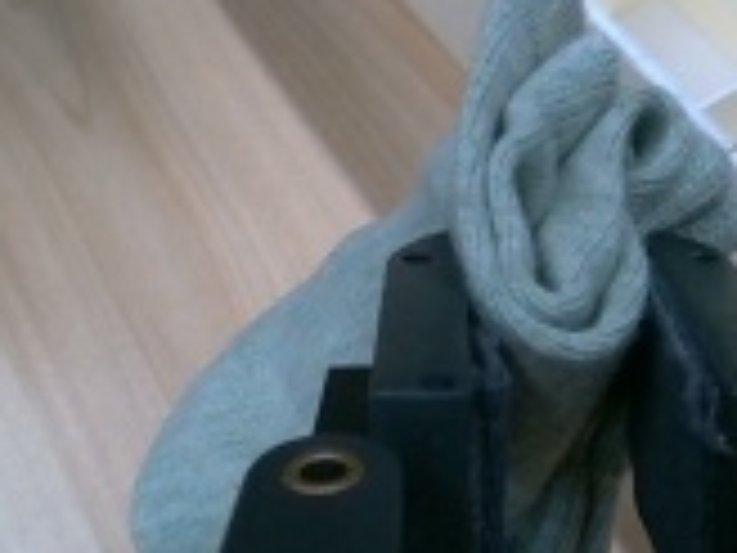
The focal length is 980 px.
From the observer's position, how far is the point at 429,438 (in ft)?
0.24

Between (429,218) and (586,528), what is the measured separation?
0.04m

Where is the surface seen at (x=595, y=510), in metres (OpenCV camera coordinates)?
(0.026, 0.026, 0.110)

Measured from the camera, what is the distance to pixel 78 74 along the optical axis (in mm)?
276

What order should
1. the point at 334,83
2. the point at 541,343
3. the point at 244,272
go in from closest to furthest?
1. the point at 541,343
2. the point at 244,272
3. the point at 334,83

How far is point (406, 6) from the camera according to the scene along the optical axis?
0.27 meters

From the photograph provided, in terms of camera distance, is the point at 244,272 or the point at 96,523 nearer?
the point at 96,523

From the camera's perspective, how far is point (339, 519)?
65 millimetres

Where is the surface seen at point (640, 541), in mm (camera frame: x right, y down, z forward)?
(58, 56, 204)

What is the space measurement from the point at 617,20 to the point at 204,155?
0.382ft

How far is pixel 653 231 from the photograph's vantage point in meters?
0.10

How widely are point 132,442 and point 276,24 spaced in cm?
12.1

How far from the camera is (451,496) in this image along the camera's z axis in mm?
74

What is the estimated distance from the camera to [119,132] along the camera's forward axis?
0.27m

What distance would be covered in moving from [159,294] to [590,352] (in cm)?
17.1

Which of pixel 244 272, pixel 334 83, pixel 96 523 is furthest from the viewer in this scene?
pixel 334 83

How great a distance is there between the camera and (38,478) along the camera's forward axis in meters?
0.23

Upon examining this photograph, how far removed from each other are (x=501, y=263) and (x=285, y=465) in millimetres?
30

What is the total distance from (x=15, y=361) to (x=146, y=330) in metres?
0.03

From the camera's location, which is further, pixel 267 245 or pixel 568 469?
pixel 267 245

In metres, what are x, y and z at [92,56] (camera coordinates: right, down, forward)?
(-0.076, -0.061, 0.278)

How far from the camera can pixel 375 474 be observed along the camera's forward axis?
0.225ft
